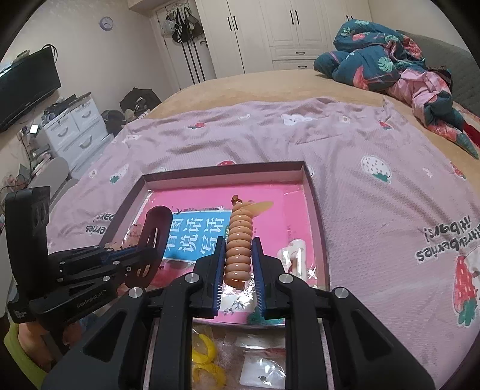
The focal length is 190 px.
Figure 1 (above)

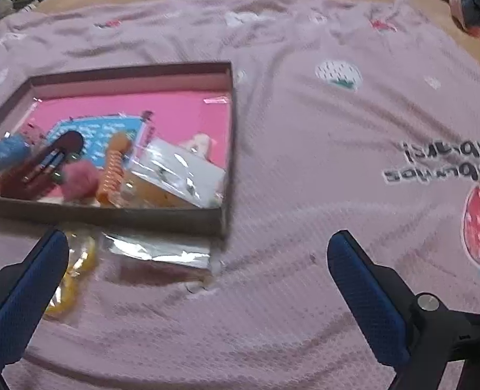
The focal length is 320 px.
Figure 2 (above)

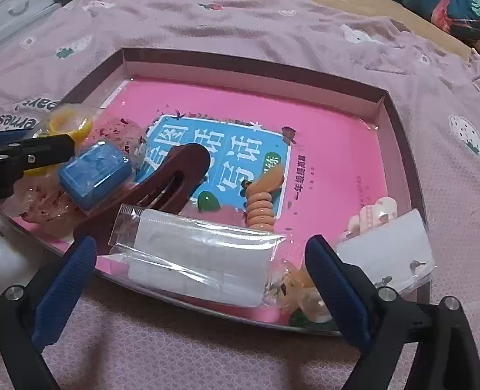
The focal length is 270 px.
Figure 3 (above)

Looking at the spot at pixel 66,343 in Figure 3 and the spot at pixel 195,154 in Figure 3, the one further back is the spot at pixel 195,154 in Figure 3.
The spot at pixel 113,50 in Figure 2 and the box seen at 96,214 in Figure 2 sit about 36 cm from each other.
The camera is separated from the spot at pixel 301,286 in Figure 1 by 7 cm.
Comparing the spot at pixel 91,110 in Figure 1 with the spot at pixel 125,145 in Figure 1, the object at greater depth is the spot at pixel 91,110 in Figure 1.
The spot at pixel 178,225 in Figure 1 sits 27 cm from the camera.
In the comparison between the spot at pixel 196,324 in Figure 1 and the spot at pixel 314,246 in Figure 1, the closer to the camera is the spot at pixel 196,324 in Figure 1.
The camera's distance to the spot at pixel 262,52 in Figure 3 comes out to 31 cm.
